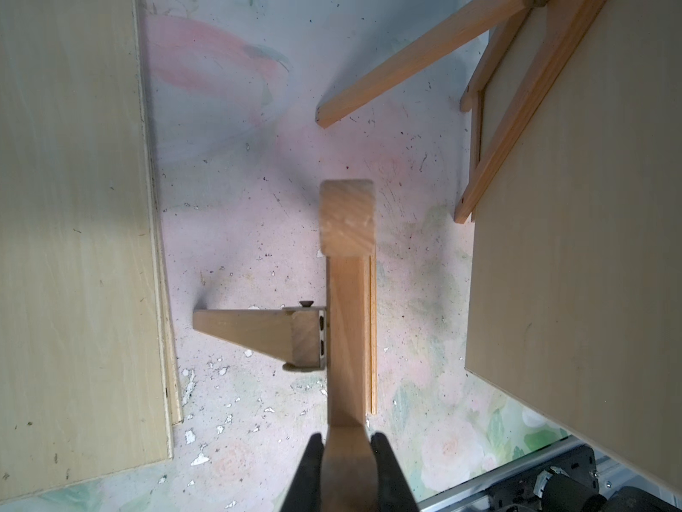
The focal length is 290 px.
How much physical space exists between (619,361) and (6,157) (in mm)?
454

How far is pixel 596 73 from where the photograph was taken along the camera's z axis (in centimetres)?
16.2

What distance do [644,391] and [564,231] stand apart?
9.1 centimetres

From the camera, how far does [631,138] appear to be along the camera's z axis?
5.21 inches

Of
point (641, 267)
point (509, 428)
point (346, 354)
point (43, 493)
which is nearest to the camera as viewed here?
point (346, 354)

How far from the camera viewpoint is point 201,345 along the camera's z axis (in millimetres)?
289

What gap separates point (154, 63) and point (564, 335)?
0.42 meters

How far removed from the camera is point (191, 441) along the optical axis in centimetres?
27.7

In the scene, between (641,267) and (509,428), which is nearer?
(641,267)

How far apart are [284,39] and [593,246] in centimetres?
37.1

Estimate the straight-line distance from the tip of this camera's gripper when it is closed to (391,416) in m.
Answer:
0.29

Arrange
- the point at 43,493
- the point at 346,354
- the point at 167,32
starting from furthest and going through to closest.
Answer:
1. the point at 167,32
2. the point at 43,493
3. the point at 346,354

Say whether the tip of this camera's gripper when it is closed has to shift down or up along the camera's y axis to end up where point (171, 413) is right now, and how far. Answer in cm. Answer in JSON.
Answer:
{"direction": "down", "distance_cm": 8.6}

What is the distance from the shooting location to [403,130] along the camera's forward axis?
15.42 inches

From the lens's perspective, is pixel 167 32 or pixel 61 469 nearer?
pixel 61 469

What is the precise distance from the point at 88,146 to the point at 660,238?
40.9 centimetres

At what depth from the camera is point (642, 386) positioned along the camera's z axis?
11.1cm

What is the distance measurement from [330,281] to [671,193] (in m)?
0.14

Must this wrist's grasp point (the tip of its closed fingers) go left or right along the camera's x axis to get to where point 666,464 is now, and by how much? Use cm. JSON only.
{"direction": "right", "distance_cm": 11.8}

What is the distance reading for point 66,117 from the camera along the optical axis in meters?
0.28

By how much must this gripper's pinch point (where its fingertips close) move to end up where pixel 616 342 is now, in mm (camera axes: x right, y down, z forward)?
(124, -19, 34)

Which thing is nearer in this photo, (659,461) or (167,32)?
(659,461)

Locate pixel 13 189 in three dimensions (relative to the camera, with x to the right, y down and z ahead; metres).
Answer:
(-0.283, -0.054, 0.259)

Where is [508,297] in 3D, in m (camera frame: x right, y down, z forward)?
(0.141, 0.033, 0.235)

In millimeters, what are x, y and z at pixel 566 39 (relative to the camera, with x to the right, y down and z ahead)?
(136, -120, 177)

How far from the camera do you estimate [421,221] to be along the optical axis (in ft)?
1.26

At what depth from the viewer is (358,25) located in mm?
389
